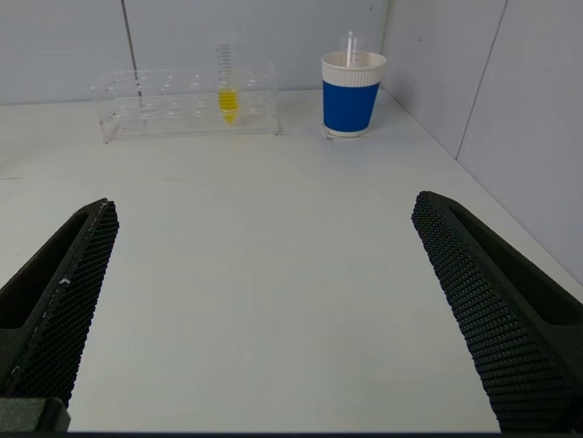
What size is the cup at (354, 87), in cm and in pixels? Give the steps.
Actual size ≈ 10.6 cm
Edge pixels: (354, 52), (354, 136)
Size in pixels = 136 − 52 = 84 px
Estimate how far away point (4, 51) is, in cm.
62.7
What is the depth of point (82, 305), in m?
0.099
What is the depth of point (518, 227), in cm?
35.3
